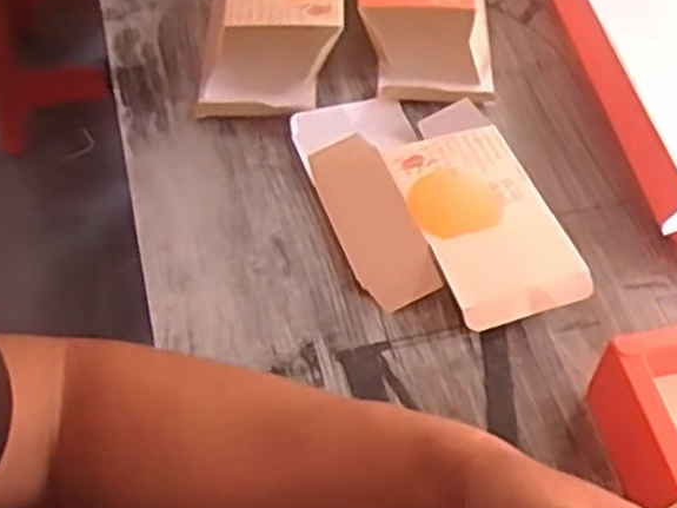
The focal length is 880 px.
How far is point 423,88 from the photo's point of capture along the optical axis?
630mm

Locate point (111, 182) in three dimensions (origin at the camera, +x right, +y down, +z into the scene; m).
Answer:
(-0.415, -0.131, 1.608)

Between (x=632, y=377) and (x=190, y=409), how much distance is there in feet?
0.741

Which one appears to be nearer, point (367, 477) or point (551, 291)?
point (367, 477)

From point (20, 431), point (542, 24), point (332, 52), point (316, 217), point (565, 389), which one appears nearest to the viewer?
point (20, 431)

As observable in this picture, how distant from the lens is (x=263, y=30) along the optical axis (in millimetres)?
628

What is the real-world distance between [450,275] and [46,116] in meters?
1.265

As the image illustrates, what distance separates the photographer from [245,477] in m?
0.412

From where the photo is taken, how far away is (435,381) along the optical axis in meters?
0.510

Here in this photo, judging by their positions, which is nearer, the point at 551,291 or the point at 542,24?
the point at 551,291

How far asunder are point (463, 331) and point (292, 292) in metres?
0.108

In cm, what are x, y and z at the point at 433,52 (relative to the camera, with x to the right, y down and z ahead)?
(6.9, -14.6, 64.2)

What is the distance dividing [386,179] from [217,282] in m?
0.128

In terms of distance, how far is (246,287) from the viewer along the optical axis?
0.550m

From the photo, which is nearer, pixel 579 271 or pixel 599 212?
pixel 579 271

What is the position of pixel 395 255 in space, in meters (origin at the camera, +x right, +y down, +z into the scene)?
(0.035, 0.001, 0.544)

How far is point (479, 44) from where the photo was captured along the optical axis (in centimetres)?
64.1

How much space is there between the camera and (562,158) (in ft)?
2.032

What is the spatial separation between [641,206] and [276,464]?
0.312m

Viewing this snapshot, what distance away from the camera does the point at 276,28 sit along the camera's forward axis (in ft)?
2.061

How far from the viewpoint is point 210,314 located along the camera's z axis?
537 mm

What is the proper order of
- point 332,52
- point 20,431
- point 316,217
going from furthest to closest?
point 332,52 > point 316,217 > point 20,431

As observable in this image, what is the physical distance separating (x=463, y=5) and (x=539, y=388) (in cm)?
28.9
